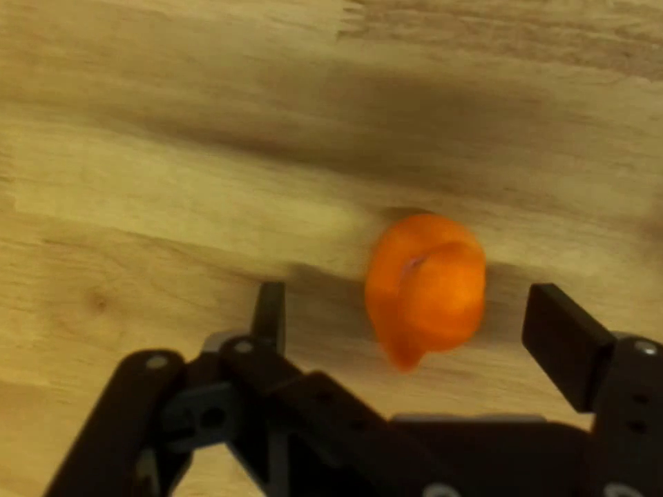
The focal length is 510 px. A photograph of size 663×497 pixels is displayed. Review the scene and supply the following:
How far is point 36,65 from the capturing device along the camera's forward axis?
0.552 feet

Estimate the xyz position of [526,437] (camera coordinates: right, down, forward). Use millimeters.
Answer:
(35, 34, 93)

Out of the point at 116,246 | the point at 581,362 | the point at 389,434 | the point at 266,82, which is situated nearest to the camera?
the point at 389,434

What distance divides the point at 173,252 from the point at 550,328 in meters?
0.129

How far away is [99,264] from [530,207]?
0.517 feet

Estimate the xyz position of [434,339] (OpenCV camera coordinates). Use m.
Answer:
(0.031, 0.027, 0.154)

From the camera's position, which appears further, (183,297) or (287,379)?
(183,297)

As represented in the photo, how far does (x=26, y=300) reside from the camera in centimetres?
19.7

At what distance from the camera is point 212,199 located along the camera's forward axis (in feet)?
0.588

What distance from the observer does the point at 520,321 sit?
18.7 cm

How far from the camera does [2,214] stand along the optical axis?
7.32 inches

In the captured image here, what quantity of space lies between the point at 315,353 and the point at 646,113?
0.137 metres

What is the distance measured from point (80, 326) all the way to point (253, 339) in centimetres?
11.6

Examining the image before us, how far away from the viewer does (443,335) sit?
0.153 meters

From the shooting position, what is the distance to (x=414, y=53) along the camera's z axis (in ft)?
0.526

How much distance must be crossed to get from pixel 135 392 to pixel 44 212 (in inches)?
4.65

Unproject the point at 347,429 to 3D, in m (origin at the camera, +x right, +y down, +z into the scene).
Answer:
(0.003, 0.030, 0.084)

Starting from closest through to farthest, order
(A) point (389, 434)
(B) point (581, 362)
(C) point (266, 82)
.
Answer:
(A) point (389, 434) < (B) point (581, 362) < (C) point (266, 82)

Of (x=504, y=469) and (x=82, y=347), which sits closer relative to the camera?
(x=504, y=469)

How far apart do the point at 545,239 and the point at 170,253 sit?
134 mm

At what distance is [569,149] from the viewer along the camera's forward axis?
16.7cm

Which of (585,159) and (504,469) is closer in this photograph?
(504,469)

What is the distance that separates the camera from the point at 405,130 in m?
0.168
